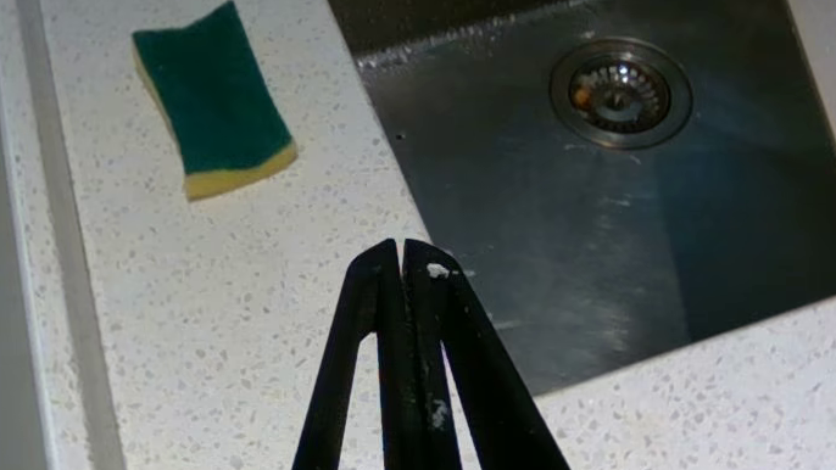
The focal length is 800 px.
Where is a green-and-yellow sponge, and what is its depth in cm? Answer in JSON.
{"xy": [213, 99], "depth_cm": 38.4}
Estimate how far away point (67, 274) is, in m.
0.332
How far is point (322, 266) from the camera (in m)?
0.362
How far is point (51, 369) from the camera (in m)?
0.303
